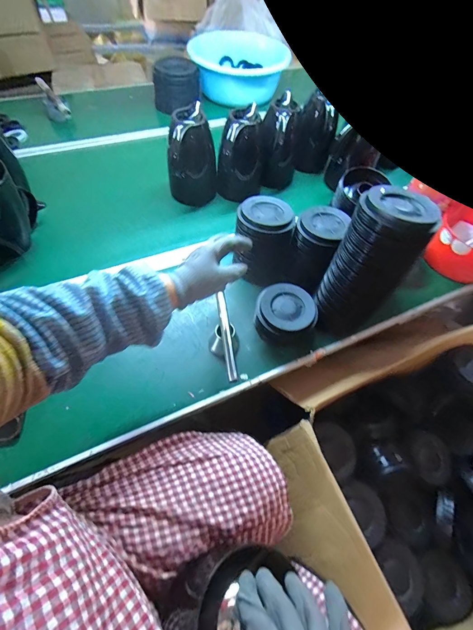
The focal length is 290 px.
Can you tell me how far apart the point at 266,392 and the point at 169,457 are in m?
0.706

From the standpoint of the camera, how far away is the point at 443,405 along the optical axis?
2.361 ft

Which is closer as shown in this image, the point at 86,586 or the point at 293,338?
the point at 86,586

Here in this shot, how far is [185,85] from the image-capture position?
1.039 m

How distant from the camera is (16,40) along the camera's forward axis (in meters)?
1.295

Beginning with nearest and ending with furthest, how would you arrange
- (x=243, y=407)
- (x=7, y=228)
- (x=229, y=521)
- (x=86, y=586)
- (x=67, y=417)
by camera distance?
(x=86, y=586) → (x=229, y=521) → (x=67, y=417) → (x=7, y=228) → (x=243, y=407)

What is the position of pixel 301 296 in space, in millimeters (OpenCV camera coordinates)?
(134, -39, 603)

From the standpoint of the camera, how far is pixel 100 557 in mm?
254

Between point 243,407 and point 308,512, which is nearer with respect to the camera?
point 308,512

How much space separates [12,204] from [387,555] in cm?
106.4

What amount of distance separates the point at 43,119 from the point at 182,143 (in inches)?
26.75

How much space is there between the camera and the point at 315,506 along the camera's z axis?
20.55 inches

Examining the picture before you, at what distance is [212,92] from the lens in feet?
3.573

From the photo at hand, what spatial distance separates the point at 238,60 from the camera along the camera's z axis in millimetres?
1238

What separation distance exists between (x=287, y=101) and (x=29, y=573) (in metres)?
0.988

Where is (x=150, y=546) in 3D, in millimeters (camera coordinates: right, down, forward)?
(-98, 265, 336)

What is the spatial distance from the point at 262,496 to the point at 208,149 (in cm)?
76.6

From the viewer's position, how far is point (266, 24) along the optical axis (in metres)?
1.550

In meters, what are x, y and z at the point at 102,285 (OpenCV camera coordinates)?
(-0.162, -0.036, 0.356)

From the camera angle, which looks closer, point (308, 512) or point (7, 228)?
point (308, 512)

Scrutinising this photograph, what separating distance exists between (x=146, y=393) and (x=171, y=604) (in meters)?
0.295

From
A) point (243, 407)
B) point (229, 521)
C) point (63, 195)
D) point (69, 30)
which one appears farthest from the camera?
point (69, 30)

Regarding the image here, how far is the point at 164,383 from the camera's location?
1.820ft
